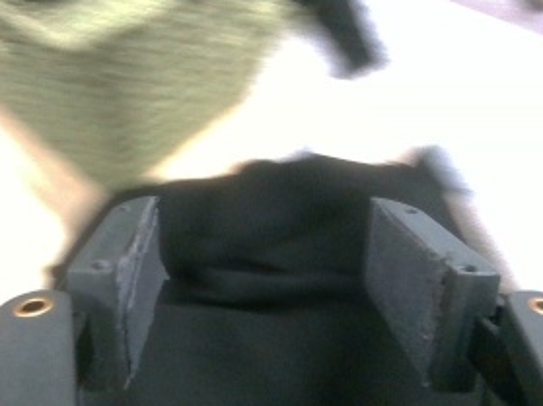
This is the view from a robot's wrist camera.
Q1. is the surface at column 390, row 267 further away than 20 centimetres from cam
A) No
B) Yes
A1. A

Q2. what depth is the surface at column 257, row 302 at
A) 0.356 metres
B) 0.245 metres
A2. B

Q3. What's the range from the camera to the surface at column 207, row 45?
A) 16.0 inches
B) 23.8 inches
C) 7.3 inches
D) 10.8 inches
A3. D

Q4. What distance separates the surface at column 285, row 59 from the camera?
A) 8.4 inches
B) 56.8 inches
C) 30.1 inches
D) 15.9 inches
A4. D

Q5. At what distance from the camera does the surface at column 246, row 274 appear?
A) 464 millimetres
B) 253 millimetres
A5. B

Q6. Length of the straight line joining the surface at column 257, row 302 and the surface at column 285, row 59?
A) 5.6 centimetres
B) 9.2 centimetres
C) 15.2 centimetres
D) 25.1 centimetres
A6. D

